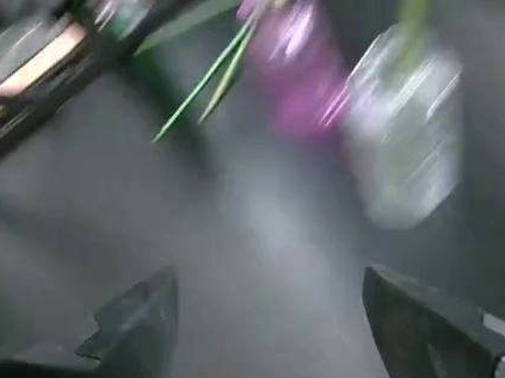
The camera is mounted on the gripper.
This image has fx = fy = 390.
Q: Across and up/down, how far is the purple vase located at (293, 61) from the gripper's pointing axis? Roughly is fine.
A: 3 centimeters right, 6 centimeters up
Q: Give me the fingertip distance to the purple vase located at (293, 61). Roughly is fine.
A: 24 centimeters
